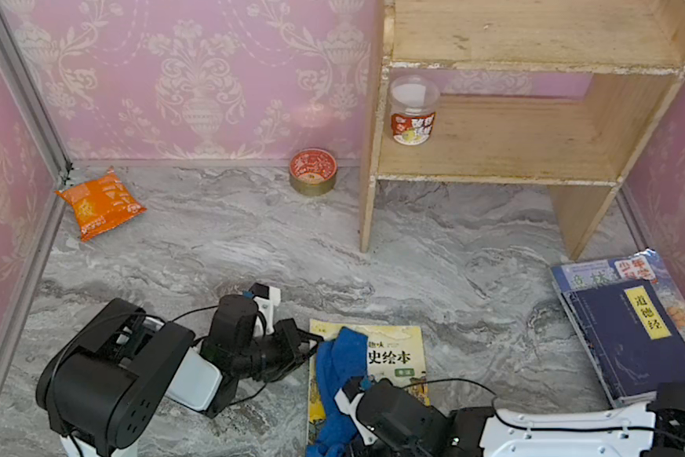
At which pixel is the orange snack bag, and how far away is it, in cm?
(100, 204), 111.5 cm
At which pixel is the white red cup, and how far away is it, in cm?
(413, 98), 94.9 cm
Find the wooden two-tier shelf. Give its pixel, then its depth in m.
(652, 28), 0.810 m
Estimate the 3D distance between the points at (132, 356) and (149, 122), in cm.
75.0
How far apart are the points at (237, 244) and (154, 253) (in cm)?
15.7
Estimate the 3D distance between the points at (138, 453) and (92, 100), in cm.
67.8
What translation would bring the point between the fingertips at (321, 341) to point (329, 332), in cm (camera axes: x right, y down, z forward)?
1.4, -1.4, 0.3
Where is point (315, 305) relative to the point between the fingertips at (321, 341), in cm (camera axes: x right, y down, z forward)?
-1.0, -5.0, 5.4
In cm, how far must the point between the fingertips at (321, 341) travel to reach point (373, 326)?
9.5
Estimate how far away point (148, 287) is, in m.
1.042
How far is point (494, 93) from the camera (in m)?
1.139
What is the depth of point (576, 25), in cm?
81.5
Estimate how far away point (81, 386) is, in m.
0.509
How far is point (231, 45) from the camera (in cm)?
105.7
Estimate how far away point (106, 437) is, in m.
0.506
